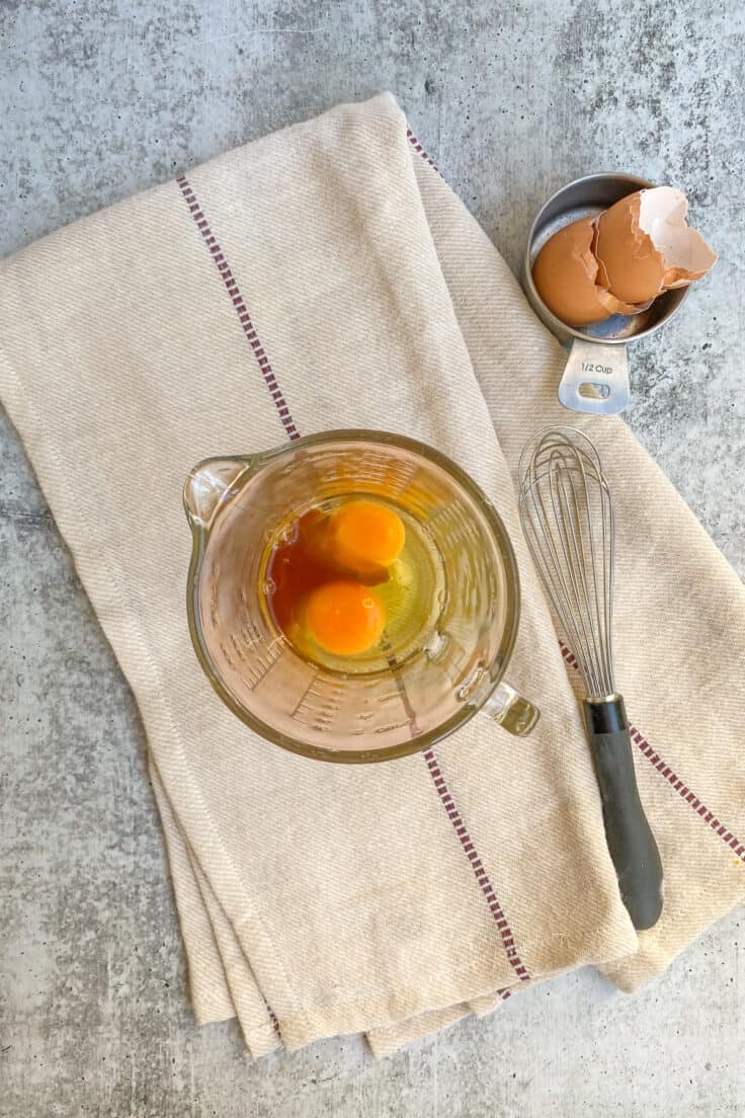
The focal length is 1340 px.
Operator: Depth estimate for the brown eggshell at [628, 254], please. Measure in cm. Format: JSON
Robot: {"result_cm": 56.3}
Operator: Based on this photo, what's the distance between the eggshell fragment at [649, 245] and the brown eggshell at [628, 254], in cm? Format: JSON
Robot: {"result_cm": 0.9}
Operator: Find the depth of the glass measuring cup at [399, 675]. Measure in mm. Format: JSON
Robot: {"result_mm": 548}
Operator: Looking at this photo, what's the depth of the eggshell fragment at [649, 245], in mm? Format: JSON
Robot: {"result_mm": 560}
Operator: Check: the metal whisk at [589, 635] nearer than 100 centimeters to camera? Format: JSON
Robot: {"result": true}
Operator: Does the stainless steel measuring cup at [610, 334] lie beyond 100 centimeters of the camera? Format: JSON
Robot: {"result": false}
